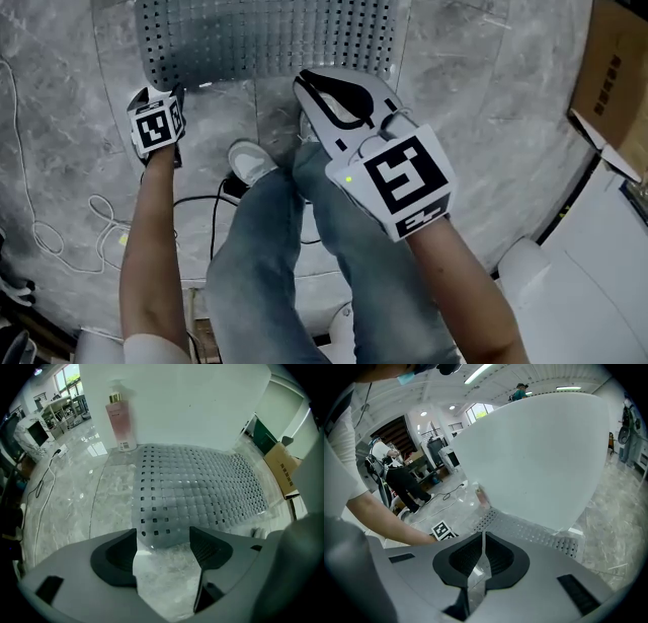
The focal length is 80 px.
Looking at this photo, what's the depth of the mat at (526, 533)? Give it in centimetres. A rough figure will do.
Answer:
approximately 38 centimeters
Estimate the distance between the camera and point (422, 506). Give it in centimetres. A rough figure will do.
Answer:
approximately 126 centimeters
How far does the camera sit from the white tub wall at (536, 455)? Give it in centimetres. A rough figure will do.
Answer:
approximately 20 centimeters
